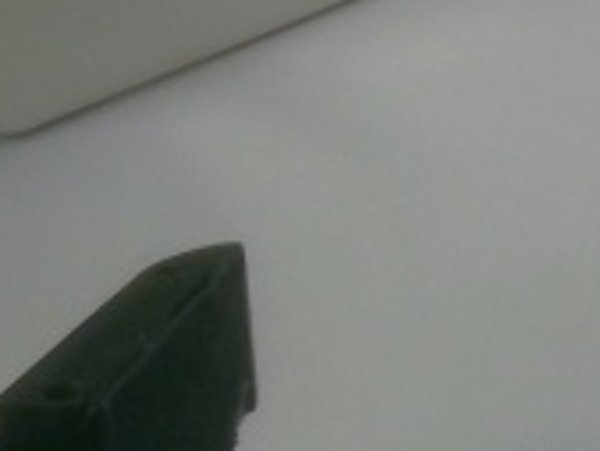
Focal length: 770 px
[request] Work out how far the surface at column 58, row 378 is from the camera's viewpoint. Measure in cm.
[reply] About 7.1 centimetres
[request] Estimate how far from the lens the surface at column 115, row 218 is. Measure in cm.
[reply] About 33.3 centimetres
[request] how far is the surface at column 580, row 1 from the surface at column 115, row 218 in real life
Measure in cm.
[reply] About 25.7 centimetres
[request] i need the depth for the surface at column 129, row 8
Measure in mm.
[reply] About 387 millimetres
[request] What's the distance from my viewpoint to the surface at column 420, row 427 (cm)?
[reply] About 21.6 centimetres
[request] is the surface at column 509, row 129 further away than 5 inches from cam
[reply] Yep
